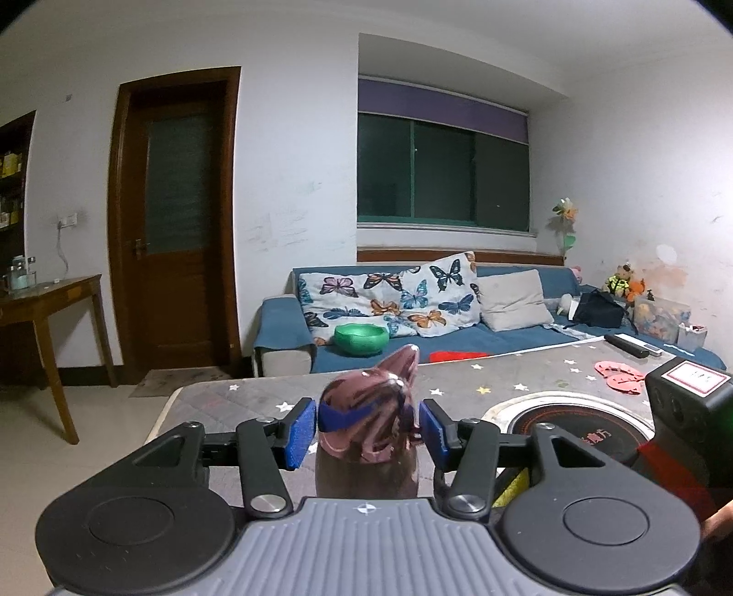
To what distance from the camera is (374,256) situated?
247.9 cm

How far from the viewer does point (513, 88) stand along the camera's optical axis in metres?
2.433

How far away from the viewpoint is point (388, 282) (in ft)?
6.758

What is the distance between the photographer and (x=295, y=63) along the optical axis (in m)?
1.725

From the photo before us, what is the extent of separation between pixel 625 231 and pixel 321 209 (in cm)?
238.5

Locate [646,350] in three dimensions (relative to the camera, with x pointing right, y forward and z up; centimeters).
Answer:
(75.2, 69.1, -7.2)

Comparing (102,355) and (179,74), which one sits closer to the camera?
(179,74)

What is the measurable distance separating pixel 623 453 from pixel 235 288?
209.1cm

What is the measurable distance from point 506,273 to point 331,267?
1323 mm

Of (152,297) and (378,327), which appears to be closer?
(378,327)

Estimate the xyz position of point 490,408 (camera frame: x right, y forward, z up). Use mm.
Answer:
(197, 508, -135)

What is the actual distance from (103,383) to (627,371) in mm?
2774

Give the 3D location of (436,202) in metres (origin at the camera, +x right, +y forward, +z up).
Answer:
(0.628, 2.934, 1.096)

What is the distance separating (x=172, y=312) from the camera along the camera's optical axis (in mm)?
2167

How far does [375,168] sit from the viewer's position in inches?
106.65

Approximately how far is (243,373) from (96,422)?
105.0cm

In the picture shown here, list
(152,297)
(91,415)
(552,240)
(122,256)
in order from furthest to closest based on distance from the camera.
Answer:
(552,240) > (152,297) > (122,256) > (91,415)

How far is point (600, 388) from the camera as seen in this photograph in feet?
1.795

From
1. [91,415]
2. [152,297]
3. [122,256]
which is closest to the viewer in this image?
[91,415]

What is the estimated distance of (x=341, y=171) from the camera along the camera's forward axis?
79.96 inches

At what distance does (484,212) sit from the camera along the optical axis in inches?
120.89

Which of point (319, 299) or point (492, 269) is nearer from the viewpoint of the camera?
point (319, 299)

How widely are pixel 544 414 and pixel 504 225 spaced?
3115 mm
